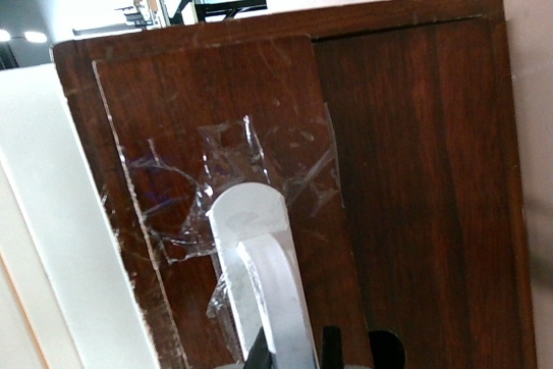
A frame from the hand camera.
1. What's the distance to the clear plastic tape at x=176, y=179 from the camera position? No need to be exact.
6 inches from the camera.
